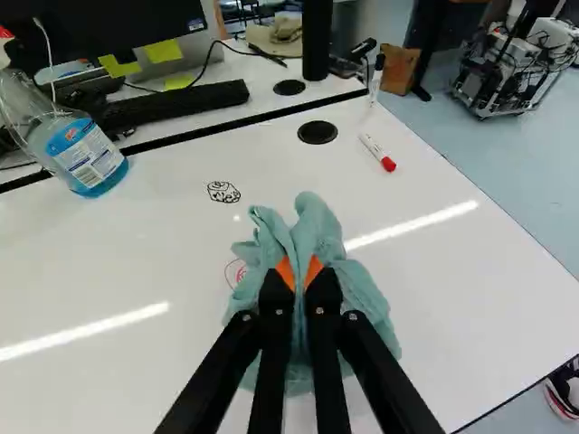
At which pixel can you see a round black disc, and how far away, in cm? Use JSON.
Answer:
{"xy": [317, 133], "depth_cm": 47.5}

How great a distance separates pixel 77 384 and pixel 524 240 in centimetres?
61.1

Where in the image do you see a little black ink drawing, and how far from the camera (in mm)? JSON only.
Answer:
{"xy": [223, 191], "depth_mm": 398}

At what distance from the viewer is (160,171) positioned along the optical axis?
43.9 centimetres

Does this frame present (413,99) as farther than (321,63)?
Yes

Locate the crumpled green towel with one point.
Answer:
(317,227)

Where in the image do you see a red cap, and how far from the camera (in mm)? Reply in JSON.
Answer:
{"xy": [389, 165], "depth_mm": 391}

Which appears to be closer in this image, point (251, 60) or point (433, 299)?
point (433, 299)

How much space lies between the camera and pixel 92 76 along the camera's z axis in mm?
693

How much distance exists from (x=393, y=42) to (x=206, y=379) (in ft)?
9.306

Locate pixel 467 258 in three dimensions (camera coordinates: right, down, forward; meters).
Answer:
(0.236, 0.044, 0.296)

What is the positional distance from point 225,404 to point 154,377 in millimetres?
209

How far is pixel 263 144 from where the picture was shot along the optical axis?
18.44 inches

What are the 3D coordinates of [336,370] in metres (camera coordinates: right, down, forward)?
(0.018, 0.064, 0.095)

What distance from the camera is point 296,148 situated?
0.453 m

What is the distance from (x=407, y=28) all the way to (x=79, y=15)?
249.0 centimetres

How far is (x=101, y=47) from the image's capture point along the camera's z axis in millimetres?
435

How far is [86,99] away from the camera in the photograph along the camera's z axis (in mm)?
564

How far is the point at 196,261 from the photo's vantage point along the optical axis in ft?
1.048

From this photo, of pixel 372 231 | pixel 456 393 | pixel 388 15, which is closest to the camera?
pixel 456 393

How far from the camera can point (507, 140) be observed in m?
1.595
